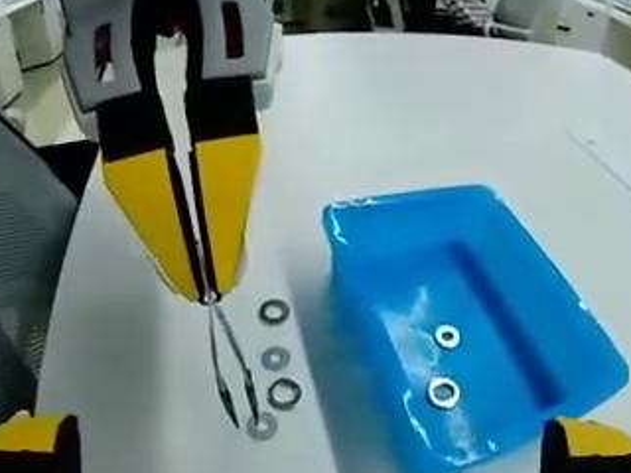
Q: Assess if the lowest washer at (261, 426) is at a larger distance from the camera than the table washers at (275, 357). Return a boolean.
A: False
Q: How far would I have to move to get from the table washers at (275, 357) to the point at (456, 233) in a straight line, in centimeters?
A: 15.5cm.
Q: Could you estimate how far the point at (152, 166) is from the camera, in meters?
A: 0.117m.
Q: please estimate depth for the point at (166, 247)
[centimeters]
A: 11.7cm.
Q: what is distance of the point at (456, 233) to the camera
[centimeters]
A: 28.9cm.
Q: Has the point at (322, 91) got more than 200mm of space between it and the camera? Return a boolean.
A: True
